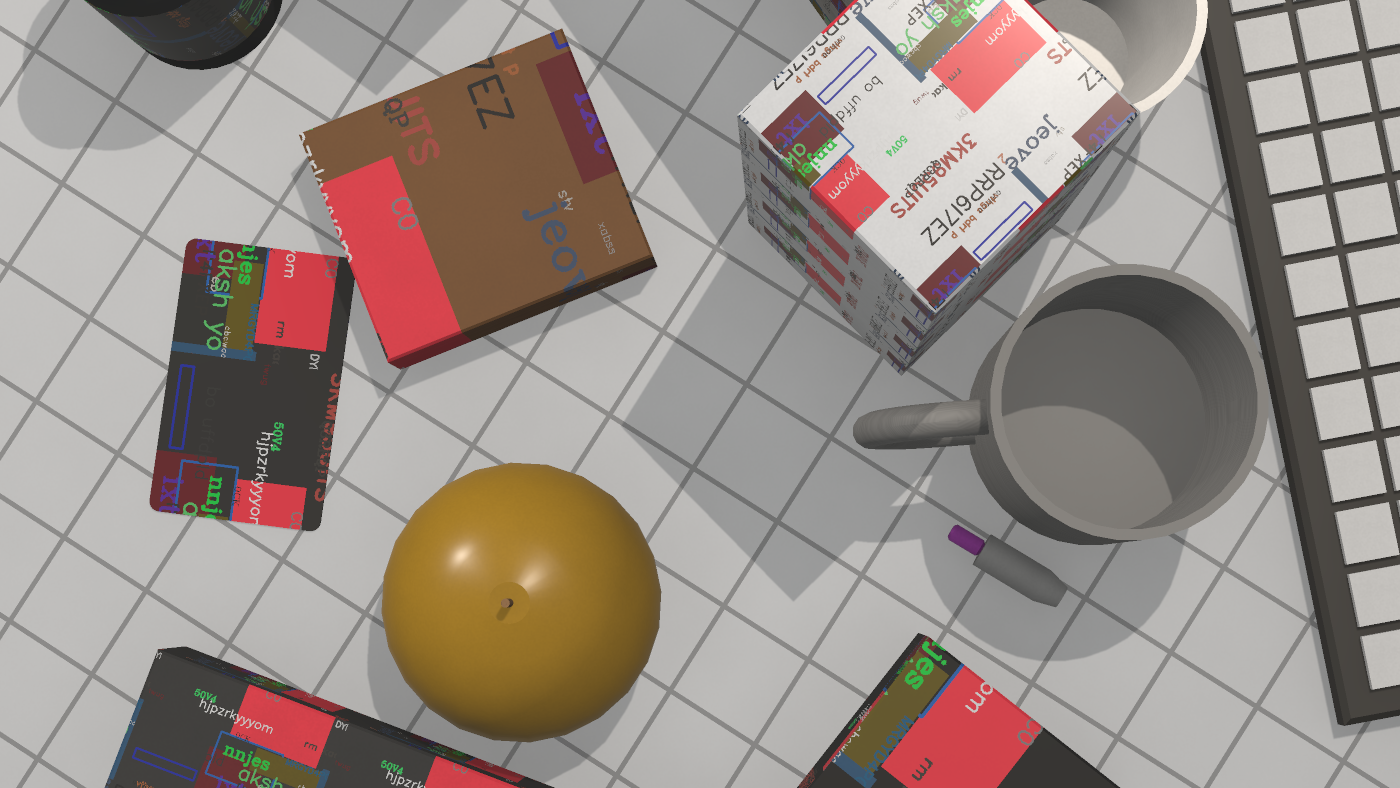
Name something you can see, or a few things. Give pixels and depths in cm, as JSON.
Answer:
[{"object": "box", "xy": [477, 200], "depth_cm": 81.9}]

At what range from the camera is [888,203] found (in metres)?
0.647

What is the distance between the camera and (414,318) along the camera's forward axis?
0.817 m

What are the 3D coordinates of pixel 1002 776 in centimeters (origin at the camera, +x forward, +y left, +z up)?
(76.8, -8.6, -10.8)

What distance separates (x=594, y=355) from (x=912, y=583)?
0.397 ft

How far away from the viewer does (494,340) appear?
33.28 inches

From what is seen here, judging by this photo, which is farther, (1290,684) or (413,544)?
(1290,684)

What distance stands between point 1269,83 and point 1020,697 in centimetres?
20.2

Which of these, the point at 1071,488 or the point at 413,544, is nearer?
the point at 413,544

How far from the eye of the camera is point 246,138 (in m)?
0.852

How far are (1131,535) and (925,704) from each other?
79mm

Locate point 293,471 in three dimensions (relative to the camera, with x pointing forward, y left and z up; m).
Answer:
(0.844, 0.126, -0.024)

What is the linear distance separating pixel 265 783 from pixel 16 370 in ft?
0.517

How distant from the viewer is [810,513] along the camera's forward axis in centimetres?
83.8

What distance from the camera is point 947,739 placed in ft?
2.523

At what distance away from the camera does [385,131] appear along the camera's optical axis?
821 millimetres

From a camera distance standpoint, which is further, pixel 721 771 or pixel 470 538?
pixel 721 771

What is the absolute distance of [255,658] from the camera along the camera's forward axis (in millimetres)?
841
